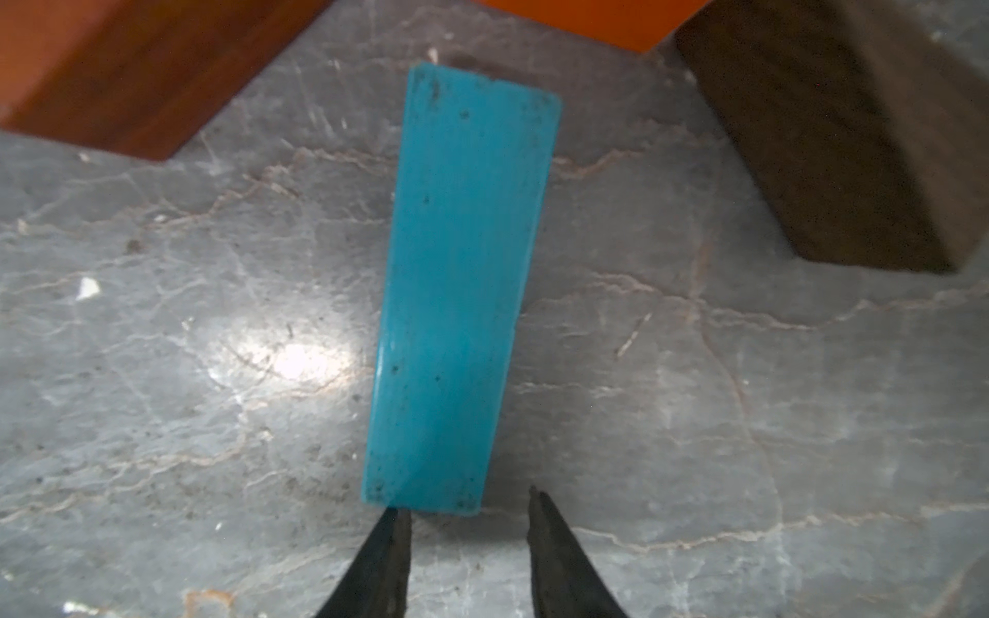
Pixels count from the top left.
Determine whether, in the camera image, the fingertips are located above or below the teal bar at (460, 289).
below

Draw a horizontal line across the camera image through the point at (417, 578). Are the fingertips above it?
yes

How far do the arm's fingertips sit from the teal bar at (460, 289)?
5.9 cm

